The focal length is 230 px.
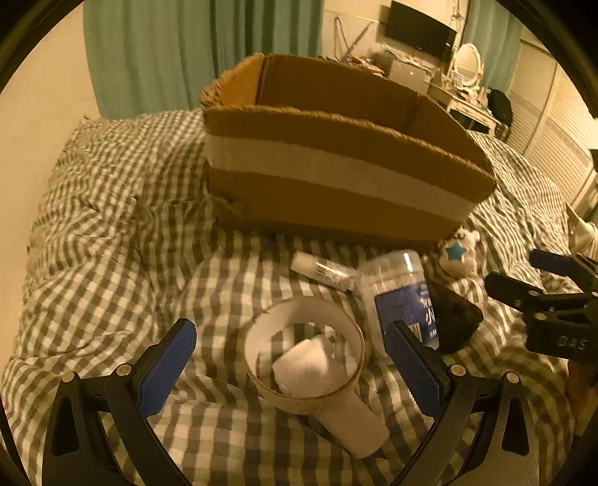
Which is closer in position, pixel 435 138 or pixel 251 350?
pixel 251 350

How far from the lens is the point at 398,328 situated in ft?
0.309

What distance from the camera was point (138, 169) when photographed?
28.5cm

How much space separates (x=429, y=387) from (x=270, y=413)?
0.415 feet

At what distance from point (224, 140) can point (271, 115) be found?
0.040 m

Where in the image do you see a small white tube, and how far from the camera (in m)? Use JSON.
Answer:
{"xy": [323, 267], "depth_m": 0.220}

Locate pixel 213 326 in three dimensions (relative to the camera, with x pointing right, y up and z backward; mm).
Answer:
(-67, -61, -182)

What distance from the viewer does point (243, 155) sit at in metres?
0.160

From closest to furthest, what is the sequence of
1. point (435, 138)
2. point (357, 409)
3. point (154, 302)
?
point (357, 409) → point (154, 302) → point (435, 138)

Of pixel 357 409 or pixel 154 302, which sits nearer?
pixel 357 409

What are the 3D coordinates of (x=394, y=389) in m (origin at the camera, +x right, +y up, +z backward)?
(0.093, -0.123, -0.168)

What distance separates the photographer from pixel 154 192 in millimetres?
267

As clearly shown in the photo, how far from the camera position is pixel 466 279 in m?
0.221

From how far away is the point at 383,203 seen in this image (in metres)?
0.194

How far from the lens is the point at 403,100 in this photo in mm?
276

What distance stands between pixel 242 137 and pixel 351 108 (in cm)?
27.5

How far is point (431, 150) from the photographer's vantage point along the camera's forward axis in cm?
13.6

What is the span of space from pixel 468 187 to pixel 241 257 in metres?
0.225
